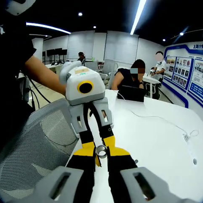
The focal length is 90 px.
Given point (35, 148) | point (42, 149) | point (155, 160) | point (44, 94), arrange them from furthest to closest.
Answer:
point (44, 94) → point (155, 160) → point (42, 149) → point (35, 148)

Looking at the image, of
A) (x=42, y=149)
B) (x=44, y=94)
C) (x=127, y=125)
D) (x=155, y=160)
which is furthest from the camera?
(x=44, y=94)

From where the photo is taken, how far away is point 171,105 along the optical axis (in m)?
0.693

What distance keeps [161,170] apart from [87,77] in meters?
0.383

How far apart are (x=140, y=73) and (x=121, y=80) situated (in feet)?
0.836

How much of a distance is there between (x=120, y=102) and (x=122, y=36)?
14.965 ft

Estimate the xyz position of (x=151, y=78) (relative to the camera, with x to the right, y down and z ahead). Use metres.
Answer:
(1.299, -0.616, 2.027)

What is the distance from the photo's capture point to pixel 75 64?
0.539 ft

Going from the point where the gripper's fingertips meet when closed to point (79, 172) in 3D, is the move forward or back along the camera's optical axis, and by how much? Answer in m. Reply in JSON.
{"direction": "back", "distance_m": 0.075}

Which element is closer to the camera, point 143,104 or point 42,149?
point 42,149

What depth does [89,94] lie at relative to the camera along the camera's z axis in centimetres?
16.7

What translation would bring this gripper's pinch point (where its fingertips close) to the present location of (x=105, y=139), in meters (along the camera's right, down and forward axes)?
(0.003, 0.002, 0.028)

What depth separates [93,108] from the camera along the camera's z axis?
0.187 m

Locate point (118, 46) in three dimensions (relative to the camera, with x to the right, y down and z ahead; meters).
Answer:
(0.887, -2.860, 3.867)

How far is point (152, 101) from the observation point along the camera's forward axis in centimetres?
71.8

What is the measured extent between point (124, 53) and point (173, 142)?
4605 mm

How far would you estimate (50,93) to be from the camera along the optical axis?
2416mm

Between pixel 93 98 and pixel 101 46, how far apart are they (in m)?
4.825

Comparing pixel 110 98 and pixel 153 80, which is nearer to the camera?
pixel 110 98

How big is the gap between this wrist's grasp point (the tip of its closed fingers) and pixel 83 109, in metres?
0.085

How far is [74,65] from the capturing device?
6.44 inches

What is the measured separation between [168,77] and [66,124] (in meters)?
4.235

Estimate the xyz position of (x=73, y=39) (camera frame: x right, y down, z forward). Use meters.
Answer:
(-1.646, -3.654, 4.120)

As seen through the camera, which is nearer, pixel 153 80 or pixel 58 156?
pixel 58 156

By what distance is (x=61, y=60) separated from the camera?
4.657m

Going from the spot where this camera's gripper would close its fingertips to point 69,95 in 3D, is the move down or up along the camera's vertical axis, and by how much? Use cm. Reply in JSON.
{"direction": "up", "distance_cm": 7.8}

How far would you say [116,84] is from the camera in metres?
1.063
